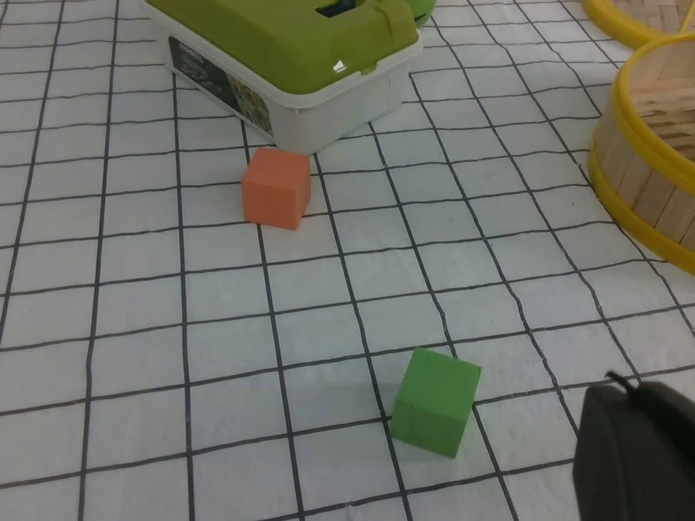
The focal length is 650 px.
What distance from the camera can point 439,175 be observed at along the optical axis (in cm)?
48.3

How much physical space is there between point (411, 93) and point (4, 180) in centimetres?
31.7

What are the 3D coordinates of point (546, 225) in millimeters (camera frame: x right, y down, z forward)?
(138, -24, 450)

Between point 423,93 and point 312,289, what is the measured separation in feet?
0.798

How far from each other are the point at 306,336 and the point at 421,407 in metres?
0.094

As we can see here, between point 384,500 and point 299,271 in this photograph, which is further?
point 299,271

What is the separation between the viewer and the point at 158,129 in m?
0.503

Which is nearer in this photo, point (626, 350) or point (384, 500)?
point (384, 500)

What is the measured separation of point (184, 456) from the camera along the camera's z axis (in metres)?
0.319

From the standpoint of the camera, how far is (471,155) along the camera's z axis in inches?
19.70

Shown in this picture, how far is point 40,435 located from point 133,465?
4.9 cm

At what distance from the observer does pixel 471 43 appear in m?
0.626

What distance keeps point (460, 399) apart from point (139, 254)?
22.1 centimetres

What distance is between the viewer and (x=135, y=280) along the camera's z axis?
1.299 feet

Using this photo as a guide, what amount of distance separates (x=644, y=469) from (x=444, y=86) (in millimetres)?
515

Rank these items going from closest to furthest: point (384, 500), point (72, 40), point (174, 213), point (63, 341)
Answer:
point (384, 500), point (63, 341), point (174, 213), point (72, 40)

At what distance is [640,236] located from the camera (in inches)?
17.20

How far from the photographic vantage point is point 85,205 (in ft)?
1.443

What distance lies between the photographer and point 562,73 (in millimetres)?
596

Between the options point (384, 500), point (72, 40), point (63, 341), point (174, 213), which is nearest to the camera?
point (384, 500)

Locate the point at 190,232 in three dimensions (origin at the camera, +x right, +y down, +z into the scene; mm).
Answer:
(-101, -18, 427)

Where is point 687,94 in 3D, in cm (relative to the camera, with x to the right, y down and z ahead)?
(27.4, -13.4, 52.2)

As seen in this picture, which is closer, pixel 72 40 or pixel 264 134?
pixel 264 134
